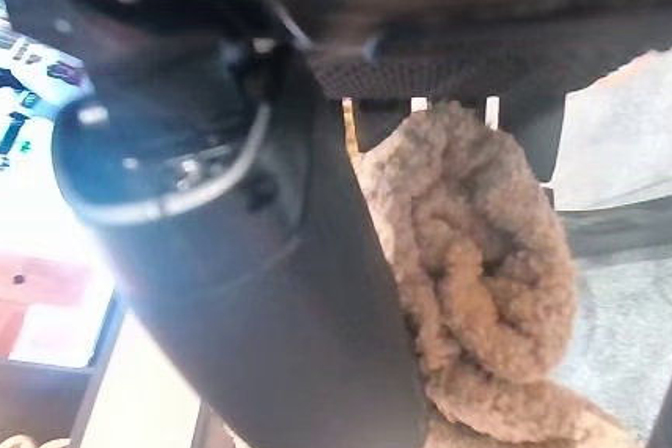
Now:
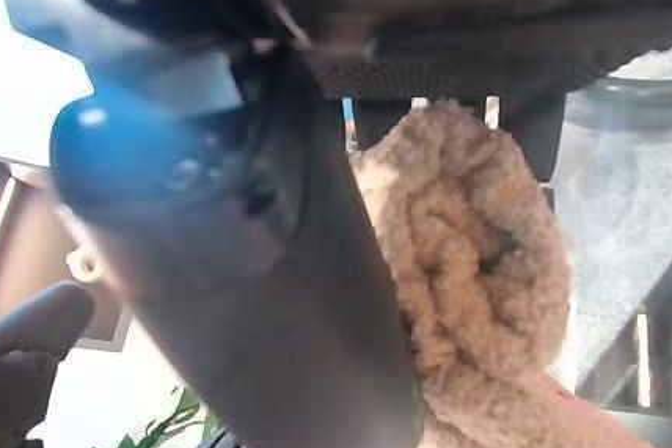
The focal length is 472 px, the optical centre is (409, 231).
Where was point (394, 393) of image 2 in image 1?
moved
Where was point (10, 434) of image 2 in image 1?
out of view
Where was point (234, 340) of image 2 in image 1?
on the gripper
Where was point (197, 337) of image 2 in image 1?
on the gripper
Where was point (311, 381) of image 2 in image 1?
on the gripper
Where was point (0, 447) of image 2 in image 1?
out of view
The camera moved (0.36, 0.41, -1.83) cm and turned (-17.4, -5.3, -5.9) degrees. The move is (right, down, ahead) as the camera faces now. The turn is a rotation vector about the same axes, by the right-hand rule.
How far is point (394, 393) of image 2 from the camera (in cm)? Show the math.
Match in image 1: it moved, so can't triangulate
Depth by eye ≈ 8.0 cm
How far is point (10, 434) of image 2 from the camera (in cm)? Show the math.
Match in image 1: out of view, so can't triangulate
Depth by eye ≈ 14.8 cm
